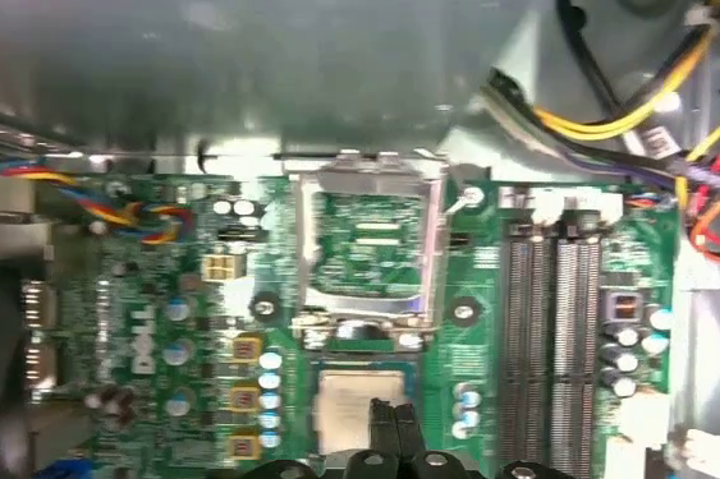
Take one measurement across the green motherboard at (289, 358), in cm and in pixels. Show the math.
True size ≈ 23.2 cm
Edges: (56, 358), (666, 358)
Size in the image = 666 - 56 = 610 px
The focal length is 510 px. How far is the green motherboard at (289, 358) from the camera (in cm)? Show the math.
Distance from the camera = focal length * true size / size in the image = 510 * 23.2 / 610 = 19.4 cm
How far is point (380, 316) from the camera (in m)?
0.190
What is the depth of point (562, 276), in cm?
18.6
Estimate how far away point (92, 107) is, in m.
0.128
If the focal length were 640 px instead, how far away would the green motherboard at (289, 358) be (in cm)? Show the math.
Distance from the camera = focal length * true size / size in the image = 640 * 23.2 / 610 = 24.3 cm
